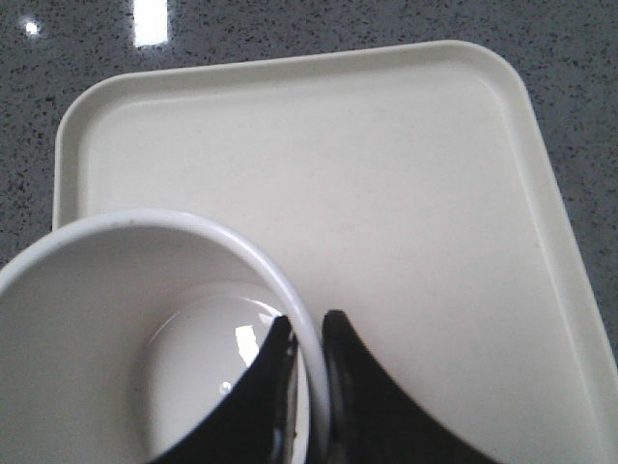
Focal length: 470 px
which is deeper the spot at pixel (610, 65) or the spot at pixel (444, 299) spot at pixel (610, 65)
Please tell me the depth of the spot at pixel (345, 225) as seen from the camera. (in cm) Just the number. 21.9
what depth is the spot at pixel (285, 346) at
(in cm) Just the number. 9.6
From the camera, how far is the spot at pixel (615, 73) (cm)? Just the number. 24.9
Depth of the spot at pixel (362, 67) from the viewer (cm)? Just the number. 23.8
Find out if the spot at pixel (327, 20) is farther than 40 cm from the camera Nope
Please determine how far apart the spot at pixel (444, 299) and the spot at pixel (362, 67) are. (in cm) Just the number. 11.9
